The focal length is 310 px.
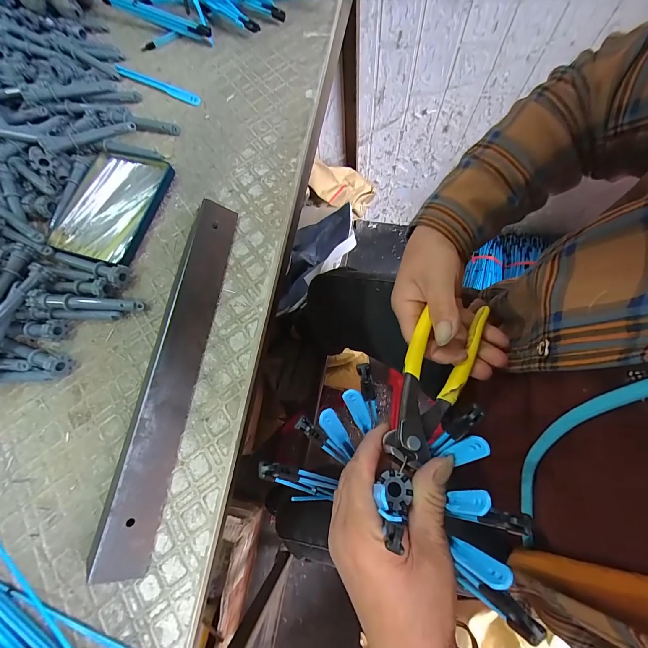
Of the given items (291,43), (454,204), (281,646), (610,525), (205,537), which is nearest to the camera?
(610,525)

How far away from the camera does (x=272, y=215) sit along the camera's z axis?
32.0cm

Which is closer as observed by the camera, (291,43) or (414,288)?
(414,288)

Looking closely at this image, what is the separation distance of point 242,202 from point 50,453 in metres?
0.29

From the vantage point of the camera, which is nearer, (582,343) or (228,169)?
(582,343)

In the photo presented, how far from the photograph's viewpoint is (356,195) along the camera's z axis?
881 millimetres

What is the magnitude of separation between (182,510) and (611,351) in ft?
1.01

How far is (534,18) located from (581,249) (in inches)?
23.44

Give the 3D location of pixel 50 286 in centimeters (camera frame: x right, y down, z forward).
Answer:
(-26.9, -3.7, 30.5)

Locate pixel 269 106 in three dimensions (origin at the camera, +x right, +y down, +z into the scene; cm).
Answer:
(-6.4, -25.4, 36.2)

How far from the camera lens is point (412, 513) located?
0.18 meters

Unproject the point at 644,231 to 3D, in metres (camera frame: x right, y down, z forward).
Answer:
(0.181, -0.052, 0.175)

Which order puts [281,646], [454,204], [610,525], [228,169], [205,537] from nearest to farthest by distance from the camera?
[610,525], [205,537], [454,204], [228,169], [281,646]

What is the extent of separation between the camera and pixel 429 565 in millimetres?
169

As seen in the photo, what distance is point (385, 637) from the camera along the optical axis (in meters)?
0.17

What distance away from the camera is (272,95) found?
36.7 centimetres

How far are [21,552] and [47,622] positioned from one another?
0.06m

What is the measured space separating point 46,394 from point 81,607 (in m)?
0.17

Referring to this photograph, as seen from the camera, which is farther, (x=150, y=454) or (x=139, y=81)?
(x=139, y=81)

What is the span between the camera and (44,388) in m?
0.29

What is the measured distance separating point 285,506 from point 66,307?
2.245ft

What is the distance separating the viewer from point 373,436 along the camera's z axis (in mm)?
211

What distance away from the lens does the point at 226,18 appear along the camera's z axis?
1.313 ft
